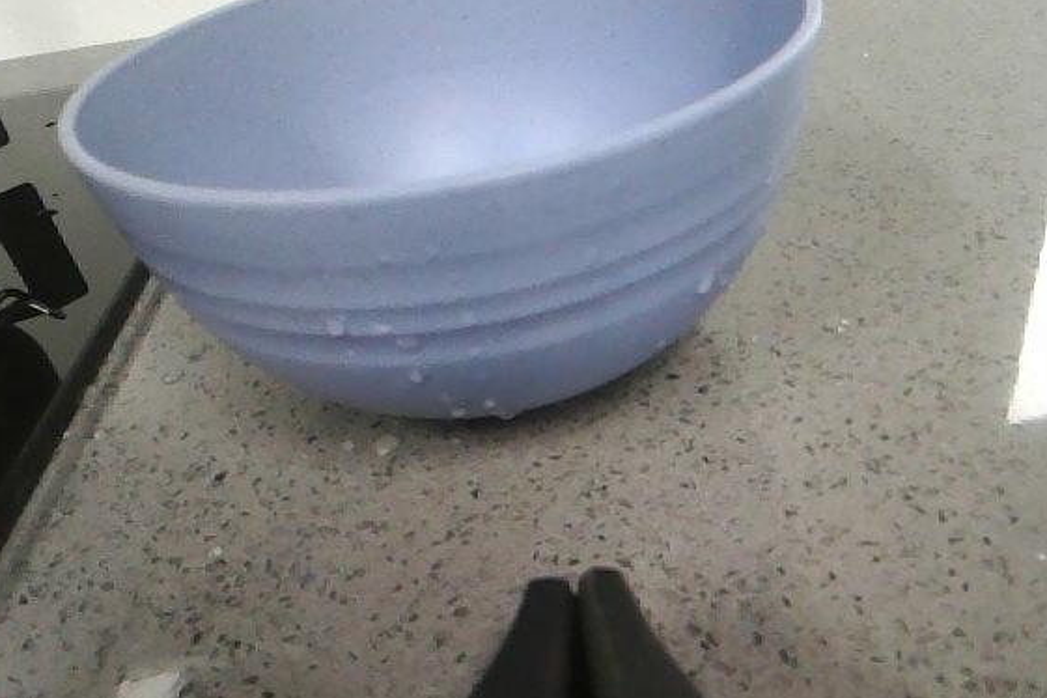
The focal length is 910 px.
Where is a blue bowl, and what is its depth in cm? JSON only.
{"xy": [445, 189], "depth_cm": 12.9}
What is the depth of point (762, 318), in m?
0.224
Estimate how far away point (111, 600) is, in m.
0.175
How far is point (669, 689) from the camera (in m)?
0.085
